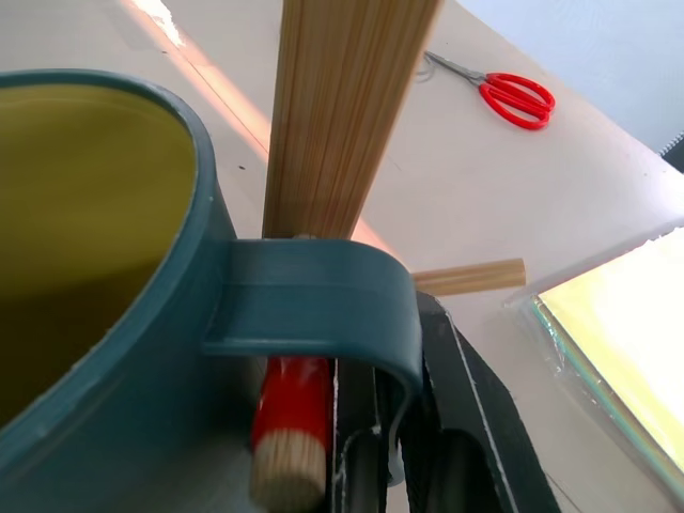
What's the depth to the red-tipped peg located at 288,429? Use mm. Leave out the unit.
57
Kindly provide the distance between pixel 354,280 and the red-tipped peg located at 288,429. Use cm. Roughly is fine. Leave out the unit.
2
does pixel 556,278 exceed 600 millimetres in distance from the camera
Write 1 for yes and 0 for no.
0
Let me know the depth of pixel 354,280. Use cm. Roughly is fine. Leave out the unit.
6
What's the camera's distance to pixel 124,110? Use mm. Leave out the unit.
77
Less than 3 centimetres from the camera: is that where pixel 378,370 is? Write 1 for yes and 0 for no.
0
